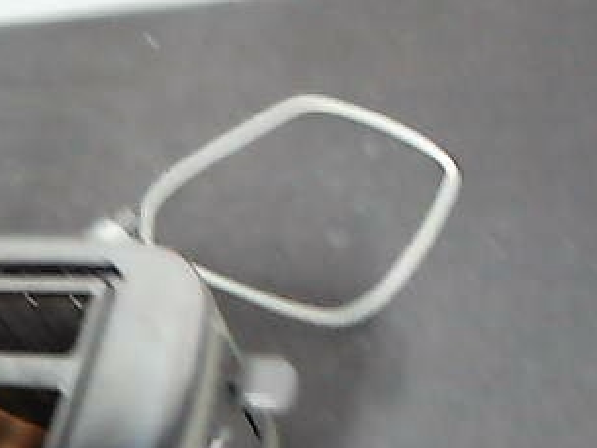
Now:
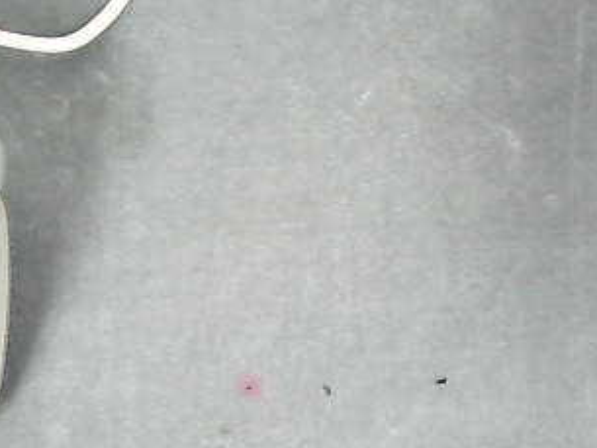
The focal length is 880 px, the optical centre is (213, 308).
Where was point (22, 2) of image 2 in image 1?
[310, 286]
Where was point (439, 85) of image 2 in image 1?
out of view
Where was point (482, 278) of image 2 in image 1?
out of view
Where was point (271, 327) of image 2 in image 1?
out of view
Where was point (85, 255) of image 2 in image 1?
out of view
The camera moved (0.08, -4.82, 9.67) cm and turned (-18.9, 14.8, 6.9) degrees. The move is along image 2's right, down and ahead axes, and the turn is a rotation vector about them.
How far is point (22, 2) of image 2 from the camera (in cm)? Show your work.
In image 1: (310, 286)
Lens distortion: small
Without the rotation = (310, 286) rotated by (18.9, -14.8, -6.9) degrees = (56, -18)
Disparity in x = 56 - 22 = 34 px
Pixels from centre = 56 - 213 = -157 px
Depth = (focal length * move right - pixels from centre * move ahead) / disparity = (880 * 0.08 - (-157) * 9.67) / 34 = (70.4 - (-1518.19)) / 34 = 1588.59 / 34 = 46.7 cm
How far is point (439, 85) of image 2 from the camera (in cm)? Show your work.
In image 1: out of view, so can't triangulate
Depth: about 44.0 cm
